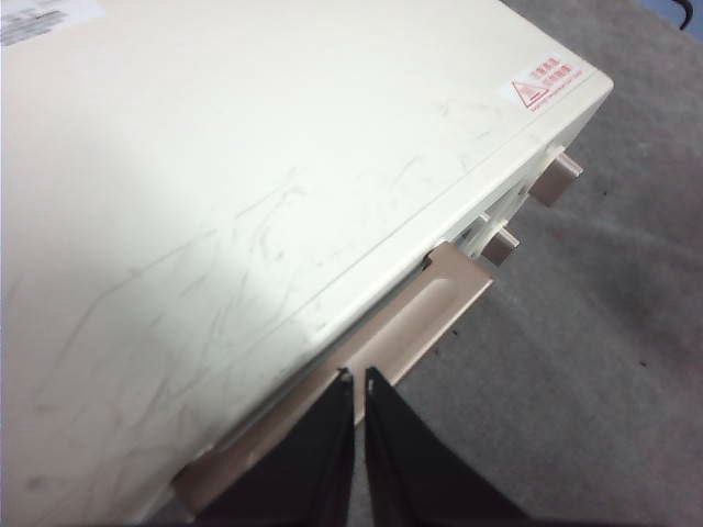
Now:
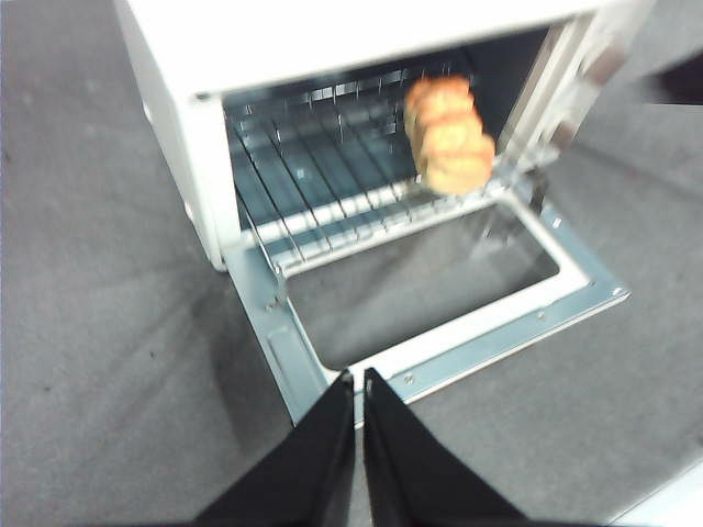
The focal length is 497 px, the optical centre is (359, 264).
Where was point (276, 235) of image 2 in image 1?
out of view
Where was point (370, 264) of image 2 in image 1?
hidden
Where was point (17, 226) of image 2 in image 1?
out of view
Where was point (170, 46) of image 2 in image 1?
out of view
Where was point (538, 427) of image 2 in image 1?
out of view
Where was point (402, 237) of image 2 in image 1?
hidden
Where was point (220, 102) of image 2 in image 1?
out of view
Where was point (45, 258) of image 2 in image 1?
out of view
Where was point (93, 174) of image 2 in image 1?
out of view
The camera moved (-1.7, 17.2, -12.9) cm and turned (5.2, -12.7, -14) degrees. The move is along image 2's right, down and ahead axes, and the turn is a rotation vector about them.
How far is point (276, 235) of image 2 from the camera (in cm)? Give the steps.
In image 1: out of view, so can't triangulate
Depth by eye: about 39.7 cm
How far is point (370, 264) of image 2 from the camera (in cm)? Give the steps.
In image 1: hidden, so can't triangulate
Depth by eye: about 44.7 cm
